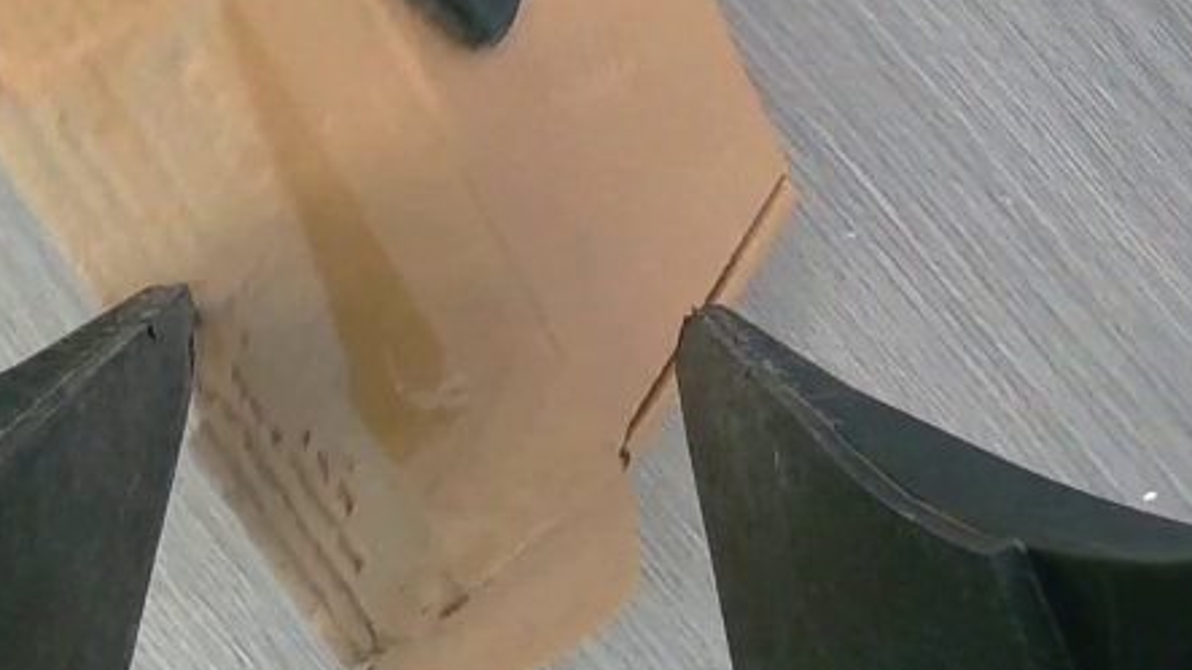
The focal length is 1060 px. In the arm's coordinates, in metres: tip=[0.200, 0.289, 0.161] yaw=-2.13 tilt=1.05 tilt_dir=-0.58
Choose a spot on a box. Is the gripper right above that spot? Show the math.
Box: pixel (450, 248)
Where the gripper would land: (429, 322)
Offset right in the picture ~ 0.003 m
Offset up in the picture ~ 0.011 m
Picture right, in the arm's axes = (cos(yaw), sin(yaw)) = (cos(-2.13), sin(-2.13)) = (-0.531, -0.848)
Picture up, in the arm's axes = (-sin(yaw), cos(yaw)) = (0.848, -0.531)
Move = offset right * picture right + offset up * picture up = 0.003 * (-0.531, -0.848) + 0.011 * (0.848, -0.531) = (0.008, -0.008) m
New position = tip + move = (0.200, 0.289) + (0.008, -0.008) = (0.208, 0.281) m
Length of the move = sqrt(0.008**2 + (-0.008)**2) = 0.011 m
Lined up (within 0.02 m)? 0.011 < 0.02, so yes
